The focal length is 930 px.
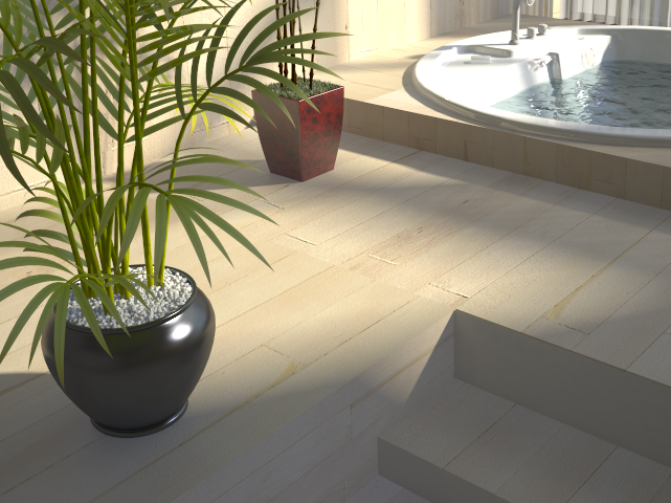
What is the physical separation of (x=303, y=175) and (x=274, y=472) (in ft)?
4.04

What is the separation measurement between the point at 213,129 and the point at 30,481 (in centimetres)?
180

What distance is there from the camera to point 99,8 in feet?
4.36

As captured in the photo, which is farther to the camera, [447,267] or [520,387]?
[447,267]

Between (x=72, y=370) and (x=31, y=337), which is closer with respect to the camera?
(x=72, y=370)

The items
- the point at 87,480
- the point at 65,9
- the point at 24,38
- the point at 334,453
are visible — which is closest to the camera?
the point at 24,38

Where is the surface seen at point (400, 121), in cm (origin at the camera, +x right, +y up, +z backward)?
(21, 43, -304)

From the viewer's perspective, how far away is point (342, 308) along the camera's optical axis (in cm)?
209

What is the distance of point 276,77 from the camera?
1.49 m

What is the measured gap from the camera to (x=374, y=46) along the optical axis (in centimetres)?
375

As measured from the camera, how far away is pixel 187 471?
5.28ft

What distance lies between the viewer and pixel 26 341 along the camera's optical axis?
79.6 inches

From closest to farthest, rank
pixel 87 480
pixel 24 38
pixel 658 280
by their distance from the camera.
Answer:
pixel 24 38
pixel 87 480
pixel 658 280

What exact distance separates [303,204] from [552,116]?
1111 mm

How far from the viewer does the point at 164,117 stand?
3053mm

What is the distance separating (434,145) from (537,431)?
126cm

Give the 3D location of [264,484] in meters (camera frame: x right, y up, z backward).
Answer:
(-0.12, -0.41, -1.71)

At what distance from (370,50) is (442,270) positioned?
174 centimetres

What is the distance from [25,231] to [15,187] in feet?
4.44

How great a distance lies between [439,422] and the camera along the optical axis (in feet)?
6.50

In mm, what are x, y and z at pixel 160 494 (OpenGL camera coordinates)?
(-279, -385, -1562)

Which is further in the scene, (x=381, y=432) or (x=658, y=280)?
(x=658, y=280)

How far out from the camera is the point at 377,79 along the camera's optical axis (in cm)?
339
